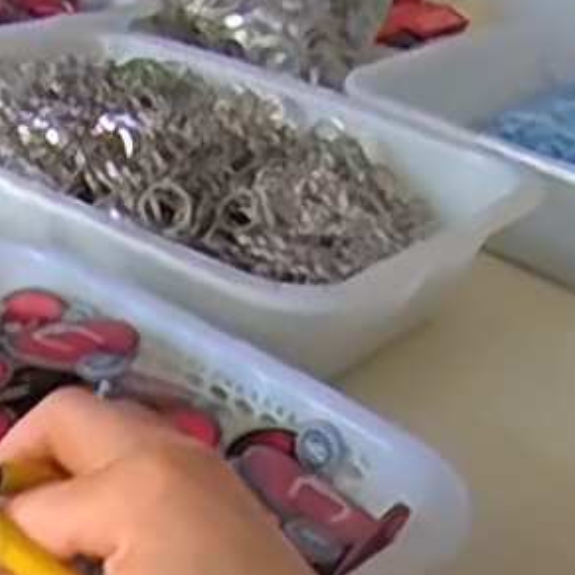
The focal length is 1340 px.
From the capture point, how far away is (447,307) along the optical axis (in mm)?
666

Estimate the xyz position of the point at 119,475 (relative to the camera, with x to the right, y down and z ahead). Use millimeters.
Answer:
(-39, 43, 307)

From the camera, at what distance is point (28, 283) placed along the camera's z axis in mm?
549

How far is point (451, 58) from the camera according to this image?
1010 mm

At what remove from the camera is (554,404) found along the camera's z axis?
65.8cm

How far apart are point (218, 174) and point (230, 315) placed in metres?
0.150

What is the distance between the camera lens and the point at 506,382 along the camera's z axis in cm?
65.7

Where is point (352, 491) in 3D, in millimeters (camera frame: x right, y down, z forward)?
(22, 71, 474)

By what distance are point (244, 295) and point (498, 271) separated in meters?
0.230

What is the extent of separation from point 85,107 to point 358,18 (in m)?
0.319

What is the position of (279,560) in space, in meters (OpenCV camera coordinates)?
(-0.002, 0.062, 0.308)

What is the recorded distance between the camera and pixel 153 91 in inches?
30.20

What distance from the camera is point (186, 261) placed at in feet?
1.878

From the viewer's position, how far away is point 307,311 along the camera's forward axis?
1.874ft

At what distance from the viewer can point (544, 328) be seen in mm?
712

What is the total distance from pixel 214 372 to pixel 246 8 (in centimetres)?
50.1
